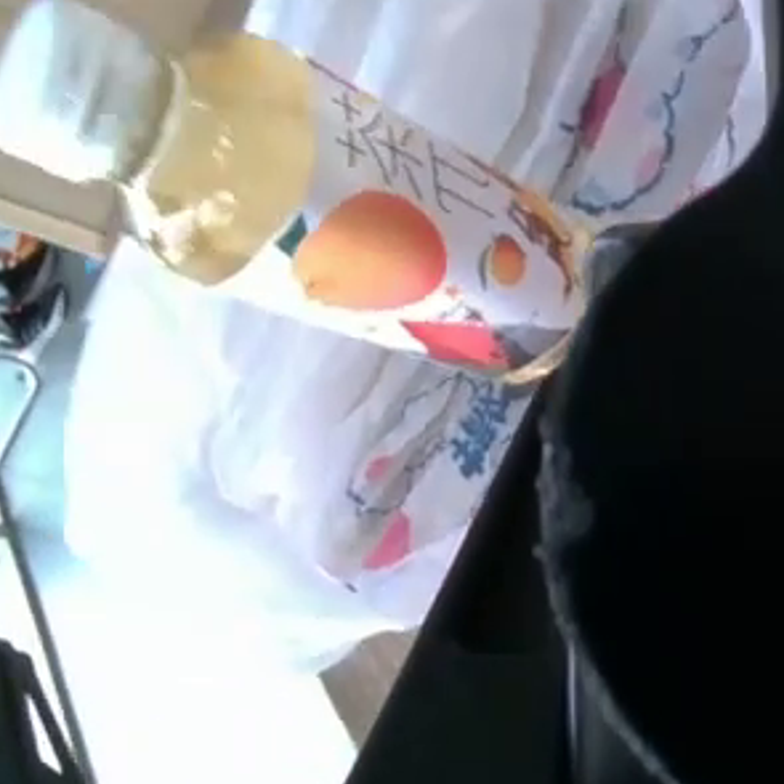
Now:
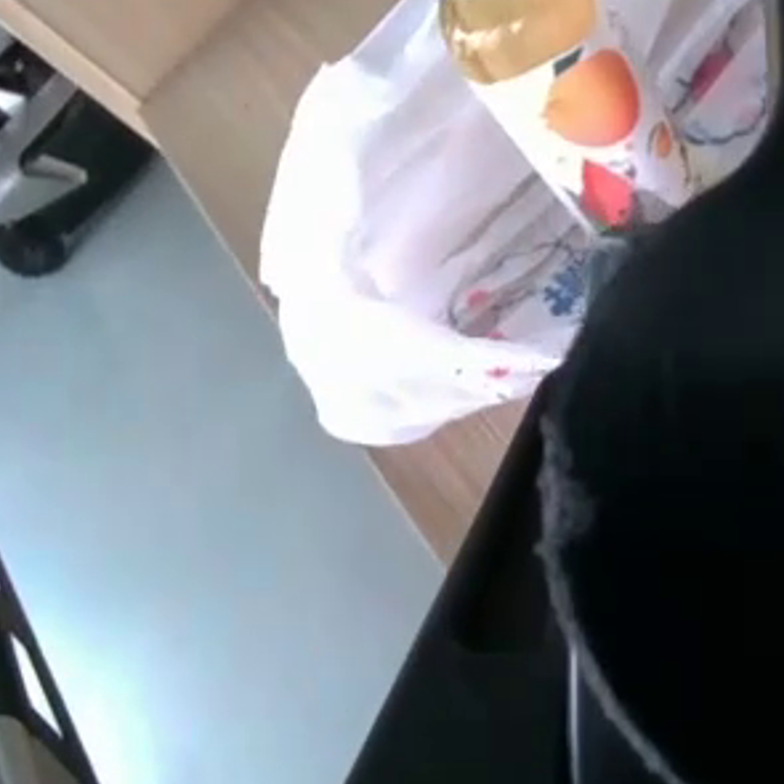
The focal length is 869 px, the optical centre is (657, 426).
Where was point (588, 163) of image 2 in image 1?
[410, 323]
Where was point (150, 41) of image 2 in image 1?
hidden
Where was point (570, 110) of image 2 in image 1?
[340, 282]
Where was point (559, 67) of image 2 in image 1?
[286, 246]
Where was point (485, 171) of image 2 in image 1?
hidden
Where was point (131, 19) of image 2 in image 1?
hidden
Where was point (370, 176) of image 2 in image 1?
[240, 336]
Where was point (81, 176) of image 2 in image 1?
hidden
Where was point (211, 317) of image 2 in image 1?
hidden
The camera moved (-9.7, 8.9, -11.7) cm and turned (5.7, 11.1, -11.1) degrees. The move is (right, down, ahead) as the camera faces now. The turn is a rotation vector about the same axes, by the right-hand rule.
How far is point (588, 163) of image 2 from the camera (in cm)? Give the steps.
Match in image 1: (410, 323)
Lens distortion: small
With the camera's turn undone = (410, 323) rotated by (-5.7, -11.1, 11.1) degrees = (238, 340)
Disparity in x = 238 − 588 = -350 px
Pixels from centre = 238 − 657 = -419 px
Depth = (focal length × move right − pixels from centre × move ahead) ÷ disparity = (869 × (-9.7) − (-419) × (-11.7)) ÷ (-350) = (-8429.3 − 4902.3) ÷ (-350) = -13331.6 ÷ (-350) = 38.1 cm
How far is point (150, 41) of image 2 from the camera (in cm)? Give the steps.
Match in image 1: hidden, so can't triangulate
Depth ≈ 68.6 cm
